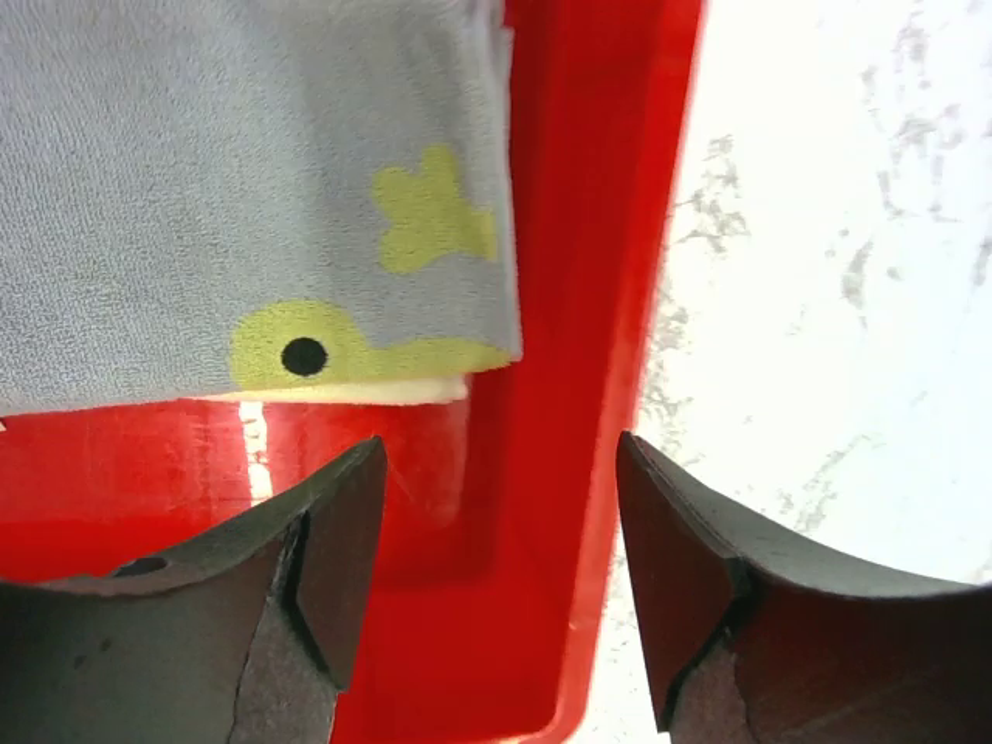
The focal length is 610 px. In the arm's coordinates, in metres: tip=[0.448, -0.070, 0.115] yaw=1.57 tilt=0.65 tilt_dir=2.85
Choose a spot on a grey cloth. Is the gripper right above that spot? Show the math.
Grey cloth: at (208, 155)
Going straight down, the gripper lands at: (461, 382)
Error right in the picture ≈ -0.073 m
Error up in the picture ≈ 0.072 m
Picture right, in the arm's axes = (cos(yaw), sin(yaw)) = (cos(1.57), sin(1.57)) = (0.001, 1.000)
Picture up, in the arm's axes = (-sin(yaw), cos(yaw)) = (-1.000, 0.001)
Move = error right × picture right + error up × picture up = -0.073 × (0.001, 1.000) + 0.072 × (-1.000, 0.001) = (-0.072, -0.073) m
Target = tip + move = (0.448, -0.070) + (-0.072, -0.073) = (0.376, -0.143) m
Length of the move = √((-0.072)² + (-0.073)²) = 0.103 m
Lined up (within 0.02 m)? 0.103 ≥ 0.02, so no
